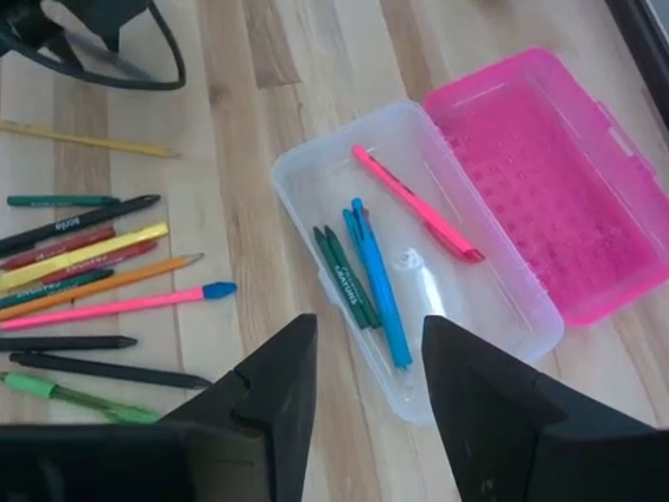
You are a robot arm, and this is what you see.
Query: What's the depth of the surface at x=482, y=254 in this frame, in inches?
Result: 13.8 in
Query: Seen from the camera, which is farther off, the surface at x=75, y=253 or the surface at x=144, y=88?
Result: The surface at x=144, y=88
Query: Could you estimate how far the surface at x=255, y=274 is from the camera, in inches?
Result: 13.8 in
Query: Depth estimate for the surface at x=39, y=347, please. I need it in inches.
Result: 12.6 in
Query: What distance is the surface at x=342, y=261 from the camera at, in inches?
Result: 13.7 in
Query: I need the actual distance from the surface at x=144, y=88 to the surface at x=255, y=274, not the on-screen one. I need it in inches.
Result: 7.8 in
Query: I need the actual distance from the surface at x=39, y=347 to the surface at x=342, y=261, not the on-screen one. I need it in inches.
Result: 9.0 in
